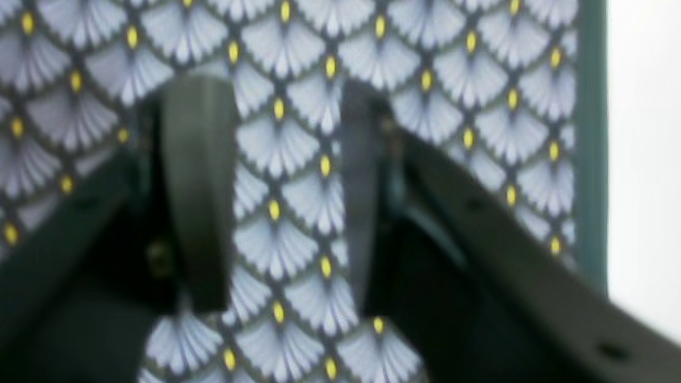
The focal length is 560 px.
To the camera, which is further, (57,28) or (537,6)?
(537,6)

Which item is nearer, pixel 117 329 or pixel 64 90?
pixel 117 329

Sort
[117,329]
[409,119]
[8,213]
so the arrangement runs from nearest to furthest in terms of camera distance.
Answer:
[117,329] < [8,213] < [409,119]

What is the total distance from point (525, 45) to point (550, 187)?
0.060 metres

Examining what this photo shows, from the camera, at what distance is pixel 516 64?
0.784ft

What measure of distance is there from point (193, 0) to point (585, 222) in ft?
0.604

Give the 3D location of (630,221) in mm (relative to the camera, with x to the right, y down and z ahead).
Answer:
(121, 12, 251)

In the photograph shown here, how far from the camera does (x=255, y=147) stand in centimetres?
21.7

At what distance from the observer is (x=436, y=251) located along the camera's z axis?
0.081m

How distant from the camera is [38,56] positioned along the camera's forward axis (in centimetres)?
19.8

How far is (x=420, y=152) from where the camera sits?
3.72 inches

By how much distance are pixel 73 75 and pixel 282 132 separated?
83 mm

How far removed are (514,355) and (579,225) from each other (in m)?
0.195

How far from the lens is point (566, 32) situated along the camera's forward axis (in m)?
0.245

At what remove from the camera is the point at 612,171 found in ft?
0.819

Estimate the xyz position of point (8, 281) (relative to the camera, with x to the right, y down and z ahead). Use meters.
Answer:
(-0.040, 0.011, 0.065)

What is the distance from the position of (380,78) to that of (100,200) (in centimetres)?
16.2

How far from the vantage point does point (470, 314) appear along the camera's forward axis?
75 millimetres

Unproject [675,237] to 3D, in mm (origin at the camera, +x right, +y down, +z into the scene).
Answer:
(141, 19, 257)

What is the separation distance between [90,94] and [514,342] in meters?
0.187

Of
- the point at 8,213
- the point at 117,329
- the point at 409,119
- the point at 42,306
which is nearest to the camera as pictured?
the point at 42,306

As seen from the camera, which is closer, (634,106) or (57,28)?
(57,28)

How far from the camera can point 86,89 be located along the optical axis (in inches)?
8.00
